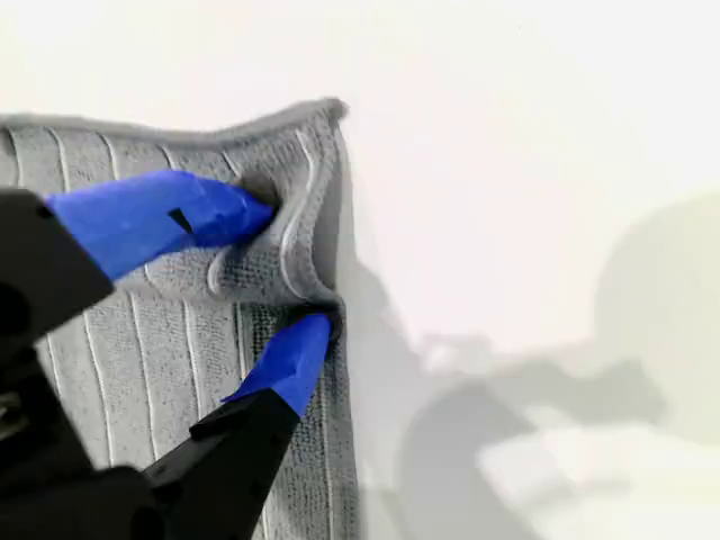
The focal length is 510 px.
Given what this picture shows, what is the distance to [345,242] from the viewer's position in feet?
0.48

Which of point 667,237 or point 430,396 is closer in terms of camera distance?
point 667,237

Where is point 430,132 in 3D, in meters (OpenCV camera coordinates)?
(0.017, -0.035, 0.128)

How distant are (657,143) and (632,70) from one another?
0.052 feet

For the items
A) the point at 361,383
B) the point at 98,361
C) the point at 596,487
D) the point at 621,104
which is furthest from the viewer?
the point at 98,361

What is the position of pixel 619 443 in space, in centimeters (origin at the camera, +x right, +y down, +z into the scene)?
(6.2, 4.2, 12.3)

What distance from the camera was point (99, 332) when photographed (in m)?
0.21

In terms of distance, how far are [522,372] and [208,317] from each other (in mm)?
107

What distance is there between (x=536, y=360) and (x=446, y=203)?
46 mm

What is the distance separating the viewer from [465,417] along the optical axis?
0.14 meters

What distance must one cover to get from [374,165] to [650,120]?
0.07 m

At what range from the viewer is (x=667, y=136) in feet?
0.34

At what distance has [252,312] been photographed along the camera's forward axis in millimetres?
168

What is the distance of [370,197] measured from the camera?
140 millimetres

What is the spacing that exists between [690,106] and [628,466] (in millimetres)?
83

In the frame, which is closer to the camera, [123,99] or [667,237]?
[667,237]

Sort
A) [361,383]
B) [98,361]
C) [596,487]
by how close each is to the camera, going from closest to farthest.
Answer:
[596,487]
[361,383]
[98,361]

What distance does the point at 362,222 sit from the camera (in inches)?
5.62

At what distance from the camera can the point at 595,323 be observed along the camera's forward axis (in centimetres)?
12.0

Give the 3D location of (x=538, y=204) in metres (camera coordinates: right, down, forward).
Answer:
(0.041, -0.015, 0.120)

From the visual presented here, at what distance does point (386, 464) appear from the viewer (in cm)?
15.7

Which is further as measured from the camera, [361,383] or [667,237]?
[361,383]

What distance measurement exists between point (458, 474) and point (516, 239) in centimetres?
7.0
